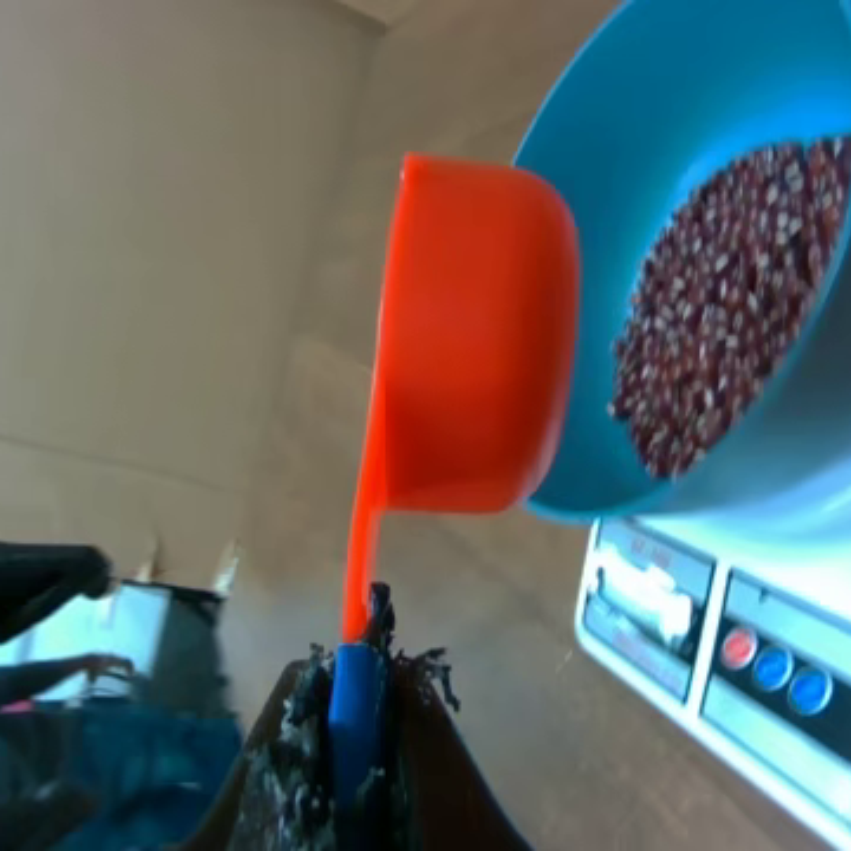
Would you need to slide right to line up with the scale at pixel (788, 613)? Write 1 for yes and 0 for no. 1
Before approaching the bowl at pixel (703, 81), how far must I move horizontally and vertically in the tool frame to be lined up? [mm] Aligning the claw with the bowl at pixel (703, 81) in gripper coordinates takes 108 millimeters to the right and 69 millimeters up.
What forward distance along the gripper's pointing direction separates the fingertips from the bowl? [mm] The remaining forward travel before the fingers are even with the bowl is 211 millimeters.
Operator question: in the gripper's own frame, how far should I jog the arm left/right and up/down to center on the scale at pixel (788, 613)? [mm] To center the scale at pixel (788, 613) on the tool axis, the gripper moves 128 millimeters to the right and 83 millimeters down.
